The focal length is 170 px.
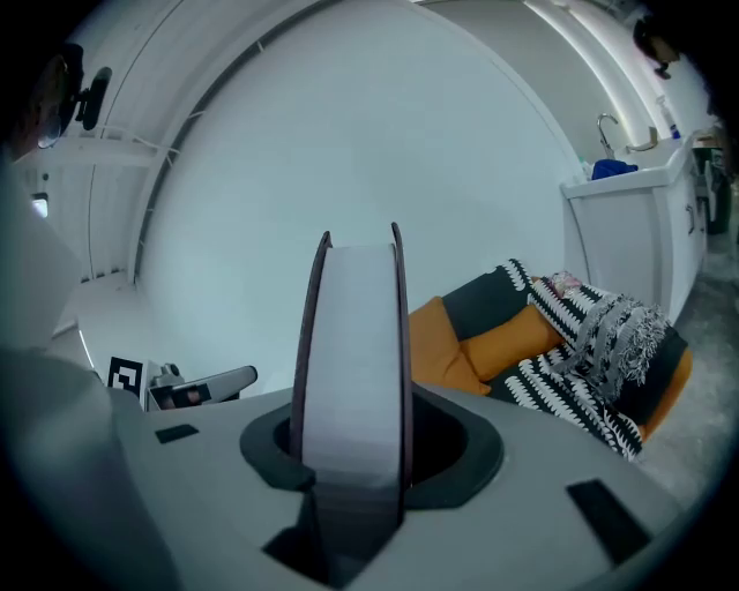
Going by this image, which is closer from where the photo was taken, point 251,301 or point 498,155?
point 498,155

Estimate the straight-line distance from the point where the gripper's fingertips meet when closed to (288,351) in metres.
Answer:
1.020

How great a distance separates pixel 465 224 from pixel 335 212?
0.541 metres

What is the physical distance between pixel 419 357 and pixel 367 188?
2.207ft

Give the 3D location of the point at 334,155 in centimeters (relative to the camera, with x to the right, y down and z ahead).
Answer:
(-15.7, -60.1, 63.0)

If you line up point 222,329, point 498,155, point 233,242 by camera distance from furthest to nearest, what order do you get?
1. point 222,329
2. point 233,242
3. point 498,155

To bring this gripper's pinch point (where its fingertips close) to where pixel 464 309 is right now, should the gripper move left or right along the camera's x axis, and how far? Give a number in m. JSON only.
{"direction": "right", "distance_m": 0.375}

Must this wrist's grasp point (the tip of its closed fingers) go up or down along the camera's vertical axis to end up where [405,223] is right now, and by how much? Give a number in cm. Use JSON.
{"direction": "up", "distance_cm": 33.5}

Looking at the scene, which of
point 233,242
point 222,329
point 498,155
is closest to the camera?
point 498,155

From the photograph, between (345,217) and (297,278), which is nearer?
(345,217)

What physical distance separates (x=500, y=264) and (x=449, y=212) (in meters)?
0.296

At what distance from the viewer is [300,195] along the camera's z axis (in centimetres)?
70.7

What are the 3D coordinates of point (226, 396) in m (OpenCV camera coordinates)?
(-0.166, 0.119, 0.150)

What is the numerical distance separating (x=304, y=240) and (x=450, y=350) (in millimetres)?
753

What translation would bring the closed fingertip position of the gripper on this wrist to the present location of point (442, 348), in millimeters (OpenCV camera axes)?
(243, 124, 424)

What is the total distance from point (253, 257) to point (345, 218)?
1.861 feet

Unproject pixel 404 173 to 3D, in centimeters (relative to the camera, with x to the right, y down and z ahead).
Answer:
(13.6, -47.9, 60.7)

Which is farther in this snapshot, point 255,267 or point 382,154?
point 255,267

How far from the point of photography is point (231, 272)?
0.899 m

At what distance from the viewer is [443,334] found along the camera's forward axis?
553 mm

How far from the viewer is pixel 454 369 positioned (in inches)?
19.49

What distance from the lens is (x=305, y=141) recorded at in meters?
0.627

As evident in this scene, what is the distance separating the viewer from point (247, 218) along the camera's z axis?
0.787m

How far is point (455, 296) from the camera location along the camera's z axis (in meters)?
0.663

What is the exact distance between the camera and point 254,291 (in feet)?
2.930

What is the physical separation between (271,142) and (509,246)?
1.223 m

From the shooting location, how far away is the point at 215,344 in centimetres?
112.7
